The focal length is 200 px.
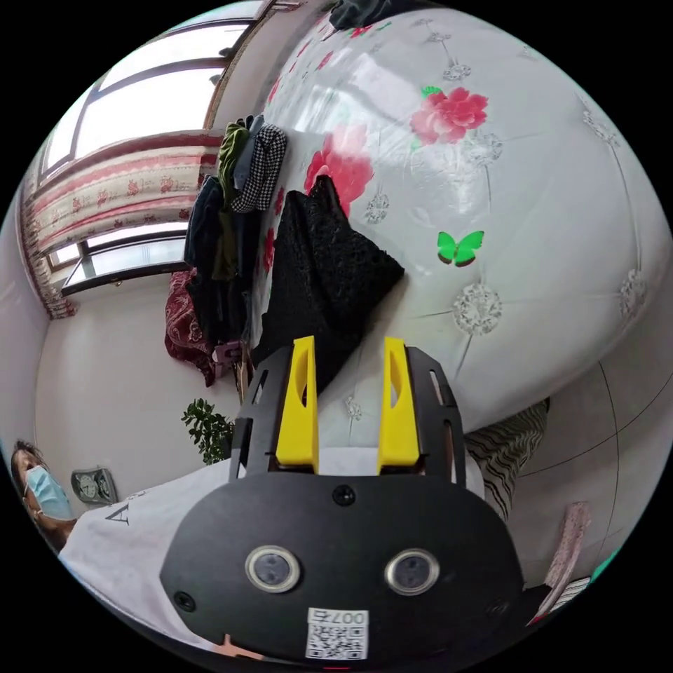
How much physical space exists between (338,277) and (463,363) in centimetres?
13.6

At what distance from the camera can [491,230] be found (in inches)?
3.40

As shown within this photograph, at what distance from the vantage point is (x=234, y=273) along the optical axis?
70.5 centimetres

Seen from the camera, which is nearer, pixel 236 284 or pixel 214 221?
pixel 214 221

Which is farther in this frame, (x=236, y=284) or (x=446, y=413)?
(x=236, y=284)

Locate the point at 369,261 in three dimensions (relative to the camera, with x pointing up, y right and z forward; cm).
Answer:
(7.0, 2.6, 15.5)

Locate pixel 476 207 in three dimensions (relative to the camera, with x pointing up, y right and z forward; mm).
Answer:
(89, 90, 91)

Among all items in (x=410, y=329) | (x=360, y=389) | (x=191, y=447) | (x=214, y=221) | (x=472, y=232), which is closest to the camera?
(x=472, y=232)

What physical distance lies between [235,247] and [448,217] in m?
0.723

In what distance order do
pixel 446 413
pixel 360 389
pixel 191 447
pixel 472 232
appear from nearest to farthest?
pixel 446 413 → pixel 472 232 → pixel 360 389 → pixel 191 447

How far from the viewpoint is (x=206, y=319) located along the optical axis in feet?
2.572

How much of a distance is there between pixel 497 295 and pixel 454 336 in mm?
40

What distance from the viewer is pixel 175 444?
0.999 m

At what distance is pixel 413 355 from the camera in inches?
3.92

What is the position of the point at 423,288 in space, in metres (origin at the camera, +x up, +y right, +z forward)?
(0.043, 0.065, 0.139)

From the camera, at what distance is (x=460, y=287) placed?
0.370ft

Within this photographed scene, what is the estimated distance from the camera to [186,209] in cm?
106.1

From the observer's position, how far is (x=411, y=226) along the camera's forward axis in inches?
5.50

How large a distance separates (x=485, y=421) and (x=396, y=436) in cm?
11.2

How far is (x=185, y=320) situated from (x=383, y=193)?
1.400m

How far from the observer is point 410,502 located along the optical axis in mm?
41

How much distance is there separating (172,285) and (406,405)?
1.845 m

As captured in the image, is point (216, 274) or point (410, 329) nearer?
point (410, 329)
